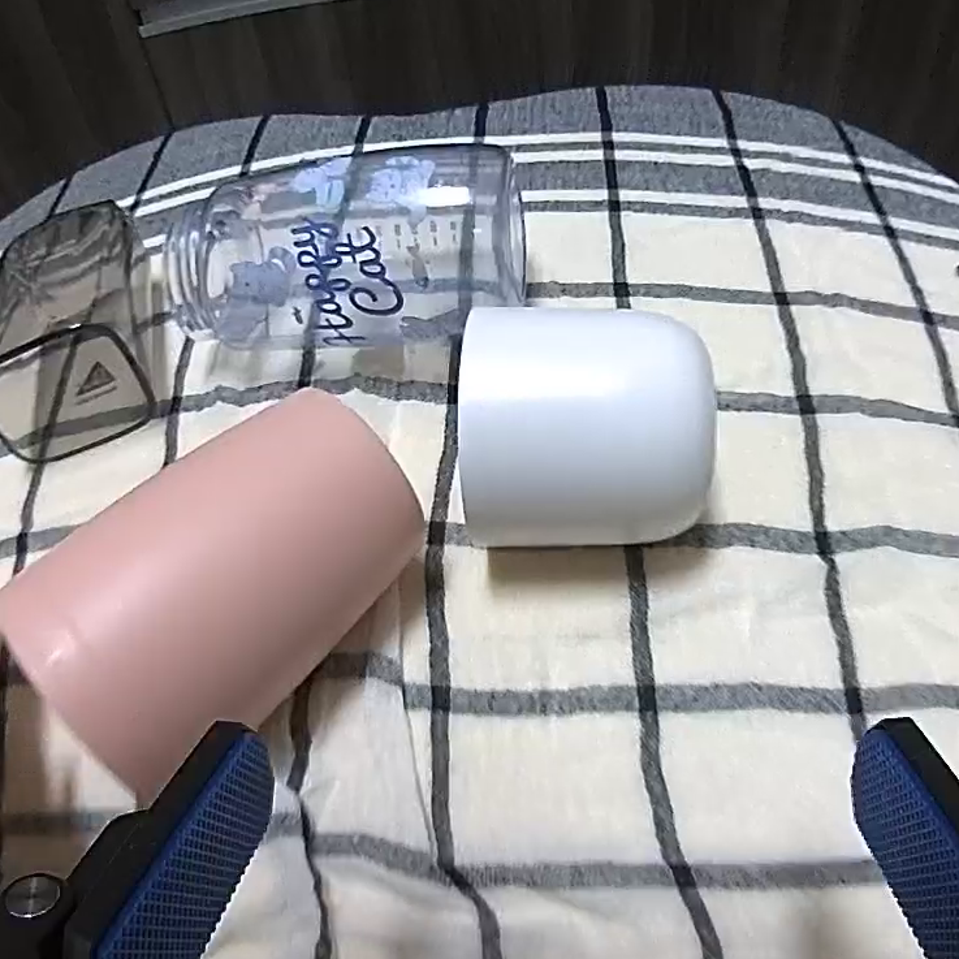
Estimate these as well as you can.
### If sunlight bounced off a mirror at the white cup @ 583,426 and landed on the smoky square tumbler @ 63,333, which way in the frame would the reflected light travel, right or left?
left

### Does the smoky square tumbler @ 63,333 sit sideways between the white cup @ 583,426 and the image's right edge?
no

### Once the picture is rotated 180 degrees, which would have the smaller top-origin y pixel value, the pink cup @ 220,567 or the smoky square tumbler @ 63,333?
the pink cup

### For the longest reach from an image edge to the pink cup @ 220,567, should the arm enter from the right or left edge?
right

